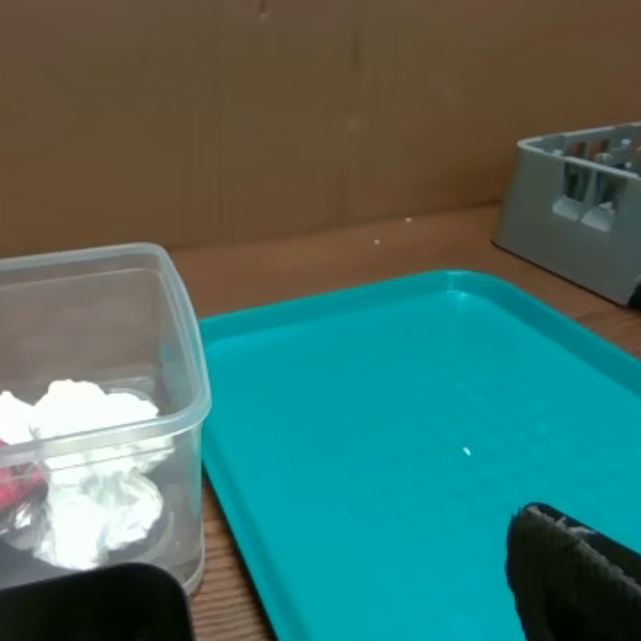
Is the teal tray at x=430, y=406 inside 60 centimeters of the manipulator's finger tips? yes
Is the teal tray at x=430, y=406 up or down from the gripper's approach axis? down
